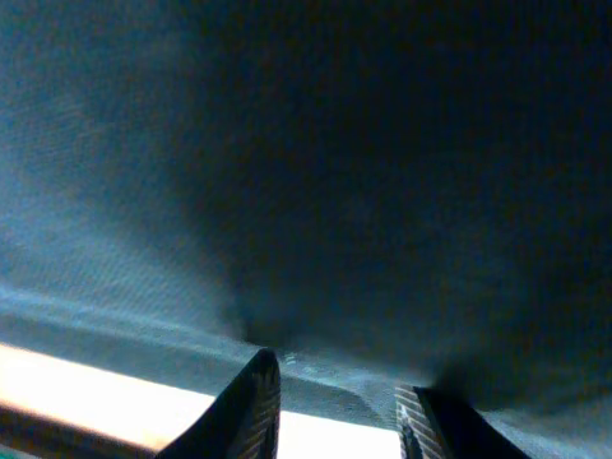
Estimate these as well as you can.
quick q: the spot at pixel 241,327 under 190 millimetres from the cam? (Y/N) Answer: Y
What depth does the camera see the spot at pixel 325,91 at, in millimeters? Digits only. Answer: 64
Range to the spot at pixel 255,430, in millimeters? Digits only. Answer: 77
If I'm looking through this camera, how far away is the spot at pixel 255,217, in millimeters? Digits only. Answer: 86
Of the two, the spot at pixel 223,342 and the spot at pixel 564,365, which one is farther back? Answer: spot at pixel 223,342
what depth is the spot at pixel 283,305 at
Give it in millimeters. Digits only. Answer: 101
